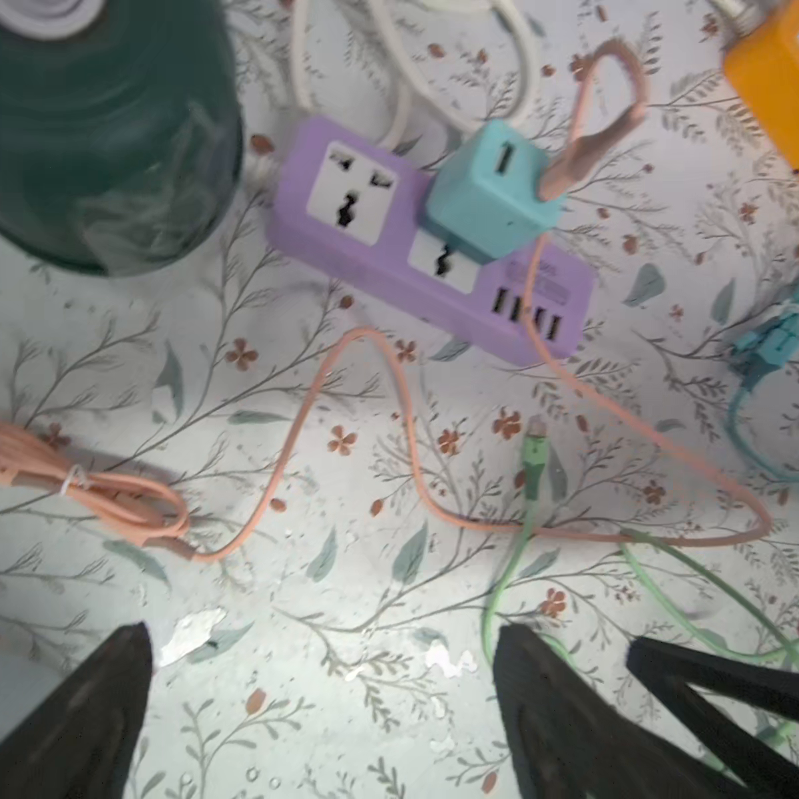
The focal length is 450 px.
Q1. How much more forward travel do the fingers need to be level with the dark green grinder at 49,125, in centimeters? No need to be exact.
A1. 5

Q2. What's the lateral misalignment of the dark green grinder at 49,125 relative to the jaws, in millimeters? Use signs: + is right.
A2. -59

